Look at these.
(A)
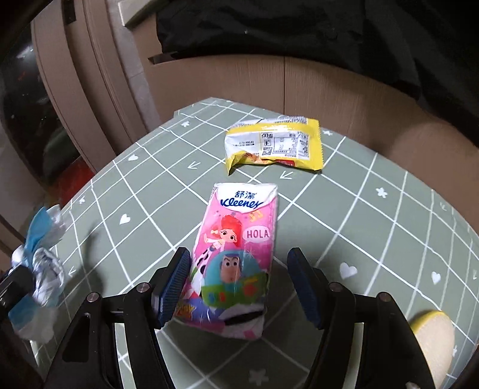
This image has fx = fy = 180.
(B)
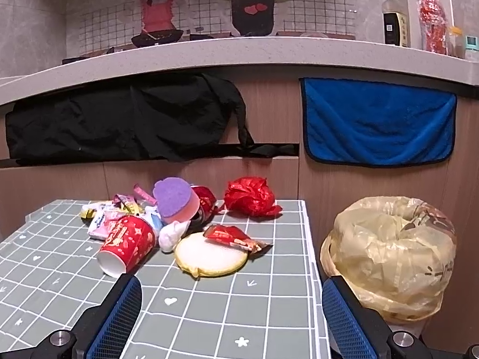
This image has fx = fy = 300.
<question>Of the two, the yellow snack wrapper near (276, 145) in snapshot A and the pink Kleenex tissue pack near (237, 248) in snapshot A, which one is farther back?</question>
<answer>yellow snack wrapper</answer>
